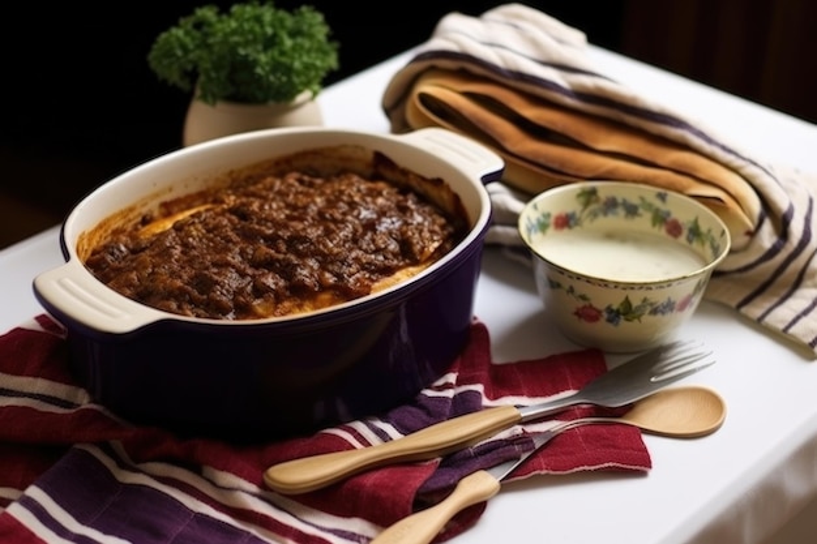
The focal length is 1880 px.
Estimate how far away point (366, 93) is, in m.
1.45
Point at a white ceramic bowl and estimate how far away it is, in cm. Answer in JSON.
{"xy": [620, 260], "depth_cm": 116.7}
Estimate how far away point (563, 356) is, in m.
1.13
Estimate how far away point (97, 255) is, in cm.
110.8
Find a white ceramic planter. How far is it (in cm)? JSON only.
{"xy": [247, 118], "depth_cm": 127.7}
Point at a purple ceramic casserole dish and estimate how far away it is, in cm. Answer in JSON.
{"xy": [281, 347], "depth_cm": 100.6}
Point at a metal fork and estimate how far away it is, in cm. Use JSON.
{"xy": [495, 419], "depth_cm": 104.5}
